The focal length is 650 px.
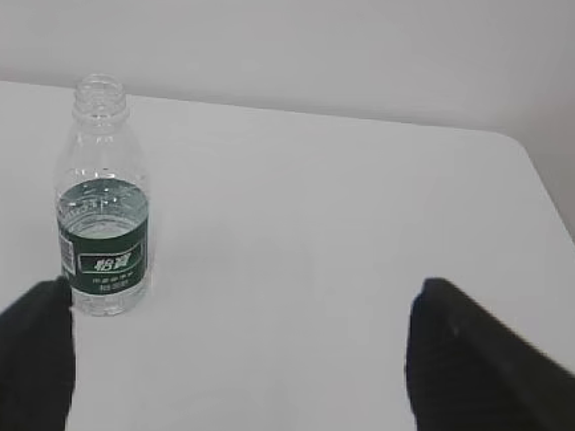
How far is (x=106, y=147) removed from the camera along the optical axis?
388 millimetres

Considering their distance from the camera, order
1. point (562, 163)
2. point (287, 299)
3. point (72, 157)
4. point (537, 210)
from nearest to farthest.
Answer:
point (72, 157) < point (287, 299) < point (537, 210) < point (562, 163)

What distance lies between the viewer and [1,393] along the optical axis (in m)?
0.088

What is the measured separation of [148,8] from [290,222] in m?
0.261

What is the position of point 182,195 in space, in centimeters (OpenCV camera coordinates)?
(-9.2, -1.7, 56.8)

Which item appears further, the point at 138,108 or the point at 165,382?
the point at 138,108

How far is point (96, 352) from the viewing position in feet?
1.442

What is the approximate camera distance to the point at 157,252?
514 mm

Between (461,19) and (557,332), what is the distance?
305 mm

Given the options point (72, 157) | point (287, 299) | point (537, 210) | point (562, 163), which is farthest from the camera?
point (562, 163)

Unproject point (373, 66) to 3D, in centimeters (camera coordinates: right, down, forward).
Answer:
(9.0, -15.5, 67.7)

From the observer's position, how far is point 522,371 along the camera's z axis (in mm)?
87

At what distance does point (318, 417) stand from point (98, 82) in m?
0.251

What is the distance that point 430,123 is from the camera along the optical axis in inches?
28.65

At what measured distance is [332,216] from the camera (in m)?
0.577

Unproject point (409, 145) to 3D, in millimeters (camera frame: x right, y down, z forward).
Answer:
(126, -73, 680)

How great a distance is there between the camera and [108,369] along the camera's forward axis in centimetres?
43.2

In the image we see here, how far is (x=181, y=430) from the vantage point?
0.409 m

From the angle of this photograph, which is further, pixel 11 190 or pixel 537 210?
pixel 537 210

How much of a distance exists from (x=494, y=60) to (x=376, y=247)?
256mm

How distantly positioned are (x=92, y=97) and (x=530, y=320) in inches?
14.39

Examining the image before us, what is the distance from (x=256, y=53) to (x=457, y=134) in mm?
232
